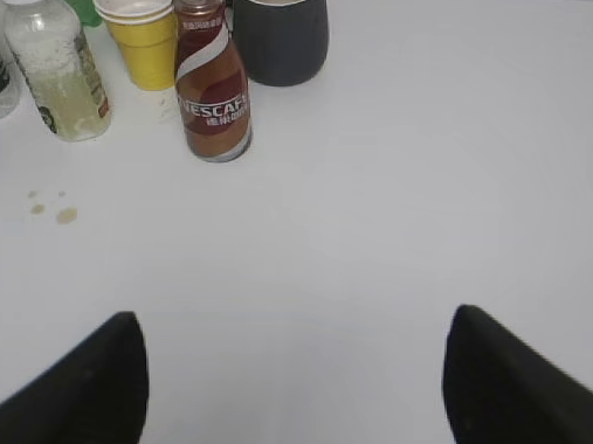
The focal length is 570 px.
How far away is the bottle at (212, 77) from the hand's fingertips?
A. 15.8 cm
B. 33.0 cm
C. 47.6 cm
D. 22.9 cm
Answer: B.
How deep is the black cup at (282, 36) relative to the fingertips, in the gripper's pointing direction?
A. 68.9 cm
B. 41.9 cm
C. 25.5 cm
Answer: B.
